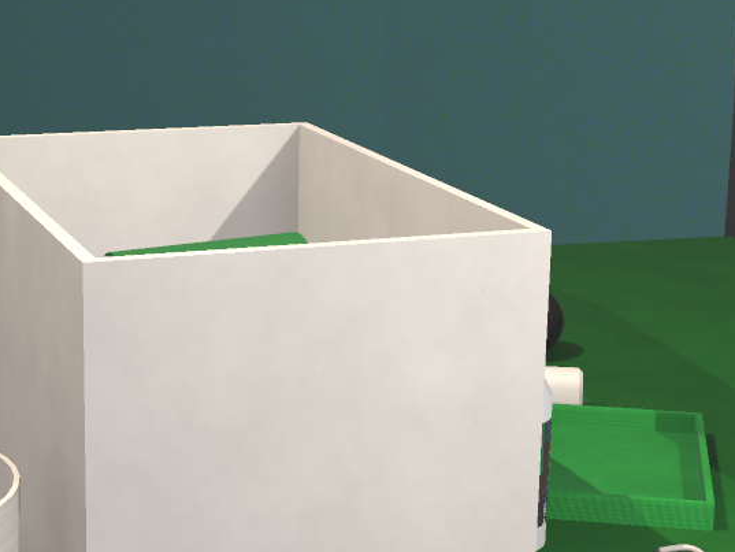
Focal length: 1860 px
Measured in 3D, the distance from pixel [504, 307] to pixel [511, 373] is 3.8 centimeters.
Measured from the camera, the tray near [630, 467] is 129.1 centimeters away.
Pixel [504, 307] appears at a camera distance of 101.0 centimeters.
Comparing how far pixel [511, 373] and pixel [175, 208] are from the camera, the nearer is pixel [511, 373].
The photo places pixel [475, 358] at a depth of 101.1 centimeters.
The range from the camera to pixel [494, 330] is 101.1 centimeters.
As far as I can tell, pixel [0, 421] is 114.9 centimeters from the camera.
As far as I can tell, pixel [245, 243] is 108.1 centimeters from the camera.
